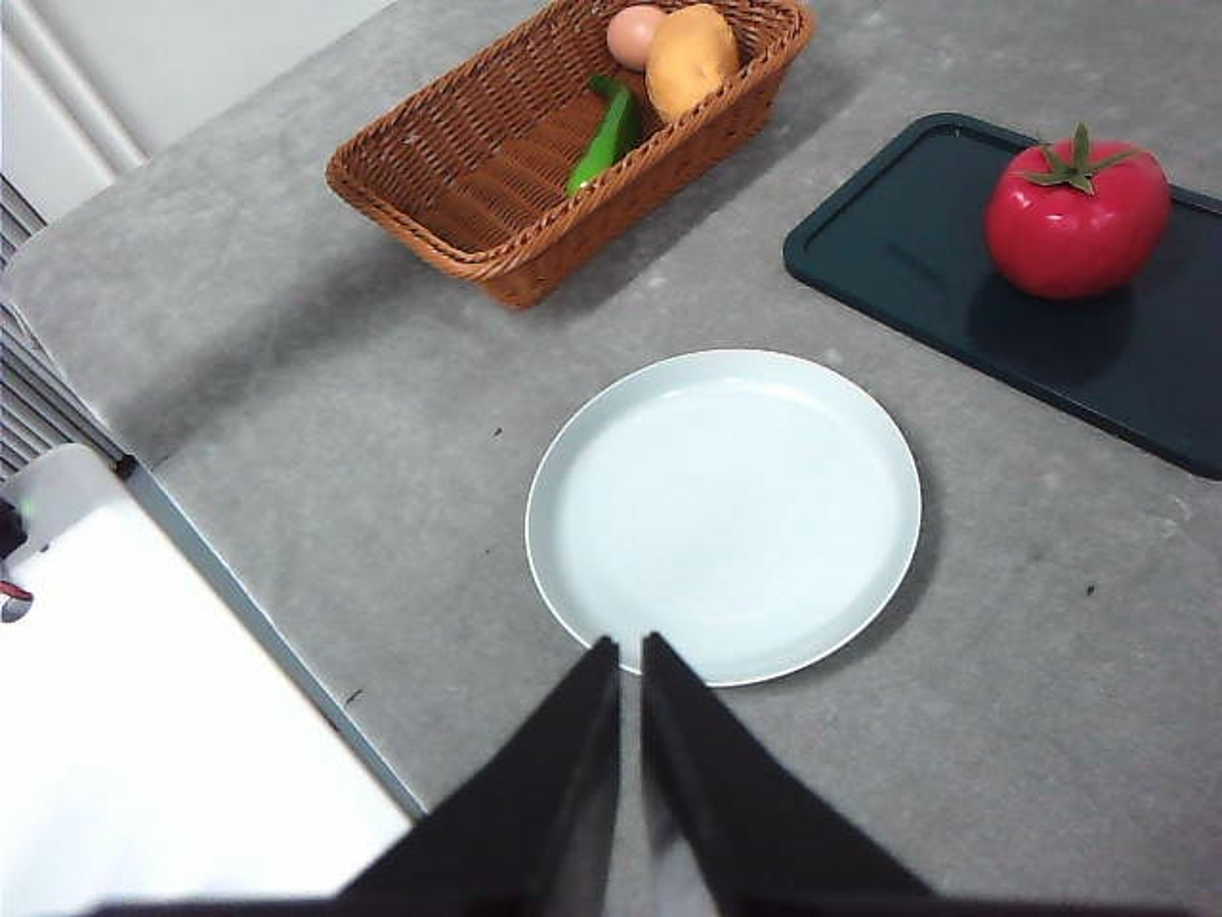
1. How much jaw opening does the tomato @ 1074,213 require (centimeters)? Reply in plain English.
To fit around the tomato @ 1074,213, the fingers should spread 7.8 cm.
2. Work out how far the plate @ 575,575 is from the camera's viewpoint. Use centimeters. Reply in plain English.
The depth of the plate @ 575,575 is 40.9 cm.
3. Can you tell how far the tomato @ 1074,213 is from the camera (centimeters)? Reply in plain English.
From the lens, the tomato @ 1074,213 is about 39.8 cm away.
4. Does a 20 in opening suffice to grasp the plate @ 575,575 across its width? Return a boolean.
True
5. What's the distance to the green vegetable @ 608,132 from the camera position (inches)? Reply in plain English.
From the viewpoint of this photo, the green vegetable @ 608,132 is 21.4 in away.
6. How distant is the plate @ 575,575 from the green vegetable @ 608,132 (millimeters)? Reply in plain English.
The plate @ 575,575 lies at a distance from the green vegetable @ 608,132 of about 295 mm.
